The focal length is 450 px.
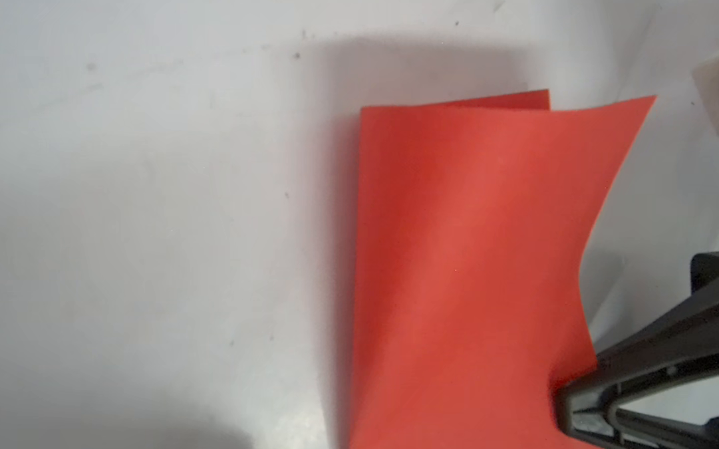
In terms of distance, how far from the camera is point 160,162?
0.264 ft

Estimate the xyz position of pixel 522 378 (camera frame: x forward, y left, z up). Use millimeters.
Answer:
(150, -48, -45)

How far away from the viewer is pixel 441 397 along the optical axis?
0.414 ft

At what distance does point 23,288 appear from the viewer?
65 millimetres

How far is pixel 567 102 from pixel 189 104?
0.137 m

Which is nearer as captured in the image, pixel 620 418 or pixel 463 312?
pixel 463 312

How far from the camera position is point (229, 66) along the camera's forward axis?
0.295 ft

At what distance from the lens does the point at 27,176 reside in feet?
0.216

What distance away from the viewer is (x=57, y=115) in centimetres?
6.9

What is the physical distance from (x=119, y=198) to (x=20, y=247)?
0.060 feet

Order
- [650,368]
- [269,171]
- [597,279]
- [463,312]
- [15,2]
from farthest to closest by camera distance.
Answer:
[597,279], [650,368], [463,312], [269,171], [15,2]

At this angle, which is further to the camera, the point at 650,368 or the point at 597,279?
the point at 597,279

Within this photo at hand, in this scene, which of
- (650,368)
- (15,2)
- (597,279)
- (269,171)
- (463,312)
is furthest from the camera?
(597,279)

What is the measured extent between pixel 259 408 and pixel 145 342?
30 mm

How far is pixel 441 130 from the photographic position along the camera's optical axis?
10.7cm

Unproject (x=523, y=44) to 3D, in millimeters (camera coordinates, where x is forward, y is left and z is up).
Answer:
(157, -49, 53)

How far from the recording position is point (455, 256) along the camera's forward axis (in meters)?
0.116

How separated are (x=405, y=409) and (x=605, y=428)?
8.0cm

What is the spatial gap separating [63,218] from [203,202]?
0.026m

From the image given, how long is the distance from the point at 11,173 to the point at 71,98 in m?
0.016

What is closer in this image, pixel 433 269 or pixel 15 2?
pixel 15 2

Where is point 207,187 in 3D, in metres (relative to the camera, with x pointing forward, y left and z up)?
(0.087, 0.031, 0.007)

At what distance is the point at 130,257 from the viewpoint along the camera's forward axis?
7.7 cm
